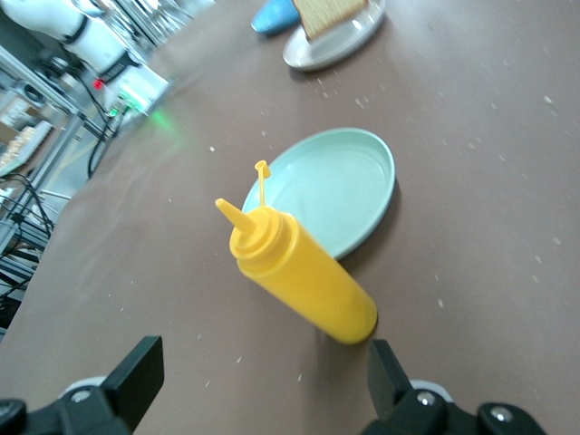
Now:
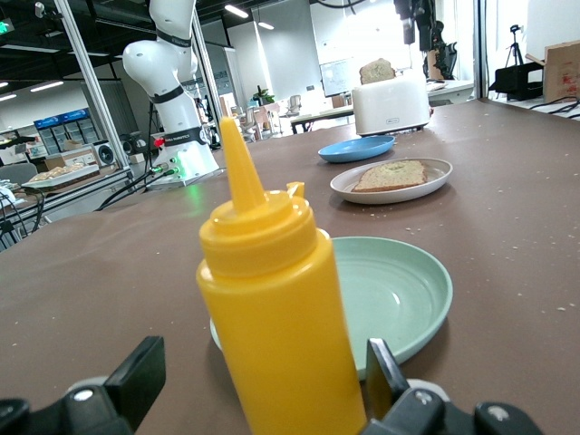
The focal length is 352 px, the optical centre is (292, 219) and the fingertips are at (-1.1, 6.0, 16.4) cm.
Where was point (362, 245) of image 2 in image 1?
[326, 140]
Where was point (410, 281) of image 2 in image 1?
[365, 158]
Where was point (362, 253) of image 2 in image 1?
[328, 146]
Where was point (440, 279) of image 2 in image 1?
[385, 154]
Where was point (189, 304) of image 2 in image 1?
[219, 234]
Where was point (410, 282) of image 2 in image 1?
[365, 159]
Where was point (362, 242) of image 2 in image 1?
[325, 138]
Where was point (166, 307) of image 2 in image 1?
[205, 244]
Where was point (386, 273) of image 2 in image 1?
[348, 156]
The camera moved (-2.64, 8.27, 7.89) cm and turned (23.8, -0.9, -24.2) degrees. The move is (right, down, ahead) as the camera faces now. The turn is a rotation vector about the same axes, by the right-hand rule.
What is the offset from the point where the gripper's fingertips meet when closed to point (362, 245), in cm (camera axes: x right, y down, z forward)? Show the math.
Same point in image 1: (326, 140)
Lens distortion: small
Without the rotation = (326, 140) rotated by (-23.8, 0.9, 24.2) degrees = (330, 306)
Disparity in y = 306 - 245 = 61 px
Pixels from centre = 306 - 219 = 87 px
Depth = (focal length * move down - pixels from centre * move ahead) / disparity = (352 * 8.27 - 87 * 7.89) / 61 = (2911.04 - 686.43) / 61 = 2224.61 / 61 = 36.5 cm
Right of the camera = (x - centre x) * depth / focal length = (362 - 292) * 36.5 / 352 = 7.3 cm
Down from the camera = (y - centre y) * depth / focal length = (245 - 219) * 36.5 / 352 = 2.7 cm
From the fingertips = (right, down, depth) - fingertips = (7.3, 2.7, 36.5) - (-1.1, 6.0, 16.4) = (8.4, -3.3, 20.1) cm
Would the fingertips close on that exact spot? no
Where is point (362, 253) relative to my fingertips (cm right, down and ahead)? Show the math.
Same point in image 1: (328, 146)
Lens distortion: small
Without the rotation = (328, 146) rotated by (-23.8, 0.9, 24.2) degrees = (330, 313)
Disparity in y = 313 - 253 = 60 px
Pixels from centre = 313 - 219 = 94 px
Depth = (focal length * move down - pixels from centre * move ahead) / disparity = (352 * 8.27 - 94 * 7.89) / 60 = (2911.04 - 741.66) / 60 = 2169.38 / 60 = 36.2 cm
Right of the camera = (x - centre x) * depth / focal length = (362 - 292) * 36.2 / 352 = 7.2 cm
Down from the camera = (y - centre y) * depth / focal length = (253 - 219) * 36.2 / 352 = 3.5 cm
From the fingertips = (right, down, depth) - fingertips = (7.2, 3.5, 36.2) - (-1.1, 6.0, 16.4) = (8.3, -2.5, 19.8) cm
Would the fingertips close on that exact spot? no
